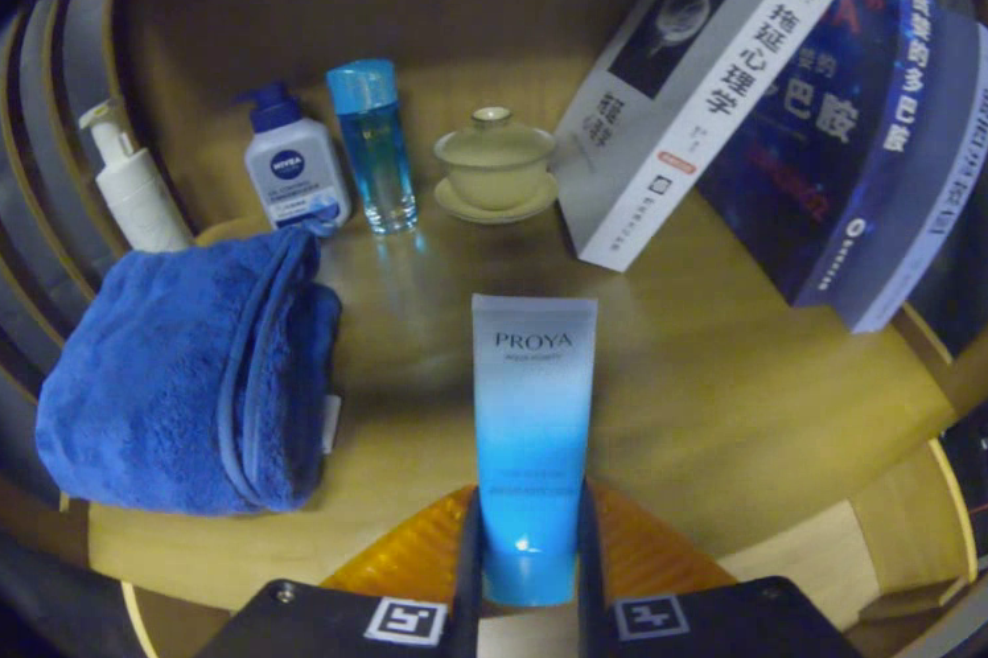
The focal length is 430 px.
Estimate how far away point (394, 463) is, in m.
0.174
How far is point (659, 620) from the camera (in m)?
0.059
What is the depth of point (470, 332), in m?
0.228
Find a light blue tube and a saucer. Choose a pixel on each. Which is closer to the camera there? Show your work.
Light blue tube: at (532, 332), depth: about 11.8 cm
Saucer: at (532, 206), depth: about 27.9 cm
Depths: 11.8 < 27.9
Closer: light blue tube
